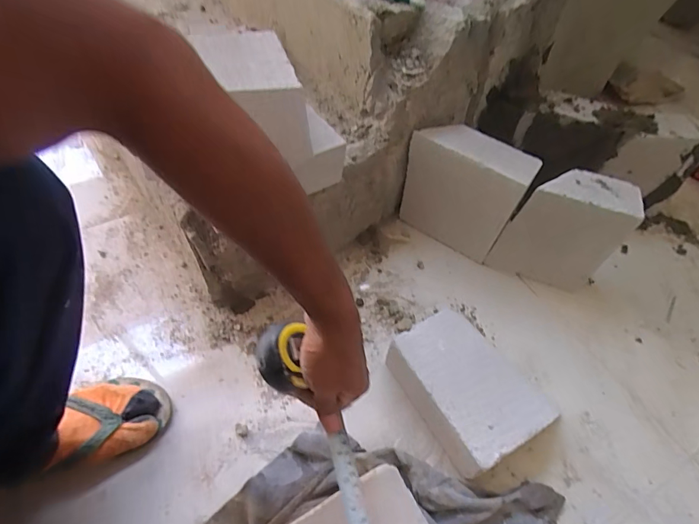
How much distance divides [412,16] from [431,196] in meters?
0.28

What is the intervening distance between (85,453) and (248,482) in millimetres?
195

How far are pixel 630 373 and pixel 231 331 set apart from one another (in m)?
0.63

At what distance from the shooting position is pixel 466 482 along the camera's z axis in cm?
53.2

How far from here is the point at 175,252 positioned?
0.71 m

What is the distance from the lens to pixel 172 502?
0.50 m

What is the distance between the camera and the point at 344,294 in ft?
1.16

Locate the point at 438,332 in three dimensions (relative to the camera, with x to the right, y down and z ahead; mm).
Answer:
(127, 100, 586)

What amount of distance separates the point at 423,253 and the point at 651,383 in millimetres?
412

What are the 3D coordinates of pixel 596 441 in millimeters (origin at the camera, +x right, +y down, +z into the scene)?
(351, 255, 582)

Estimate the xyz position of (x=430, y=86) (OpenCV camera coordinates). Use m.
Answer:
(0.122, -0.264, 0.619)

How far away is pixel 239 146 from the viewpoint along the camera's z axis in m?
0.25

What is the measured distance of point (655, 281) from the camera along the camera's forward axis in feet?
2.48

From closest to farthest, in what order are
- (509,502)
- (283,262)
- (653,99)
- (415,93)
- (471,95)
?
(283,262), (509,502), (415,93), (471,95), (653,99)

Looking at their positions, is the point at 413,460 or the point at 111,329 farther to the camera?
the point at 111,329

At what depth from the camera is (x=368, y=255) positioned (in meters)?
0.75

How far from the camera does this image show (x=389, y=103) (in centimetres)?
64.5

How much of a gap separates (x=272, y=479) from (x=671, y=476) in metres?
0.54

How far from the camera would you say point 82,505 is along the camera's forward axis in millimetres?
491

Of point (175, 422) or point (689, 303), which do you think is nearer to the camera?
point (175, 422)

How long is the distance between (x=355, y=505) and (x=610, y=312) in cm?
56.9

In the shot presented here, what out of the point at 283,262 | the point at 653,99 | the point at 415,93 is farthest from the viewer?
the point at 653,99

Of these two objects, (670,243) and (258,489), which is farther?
(670,243)
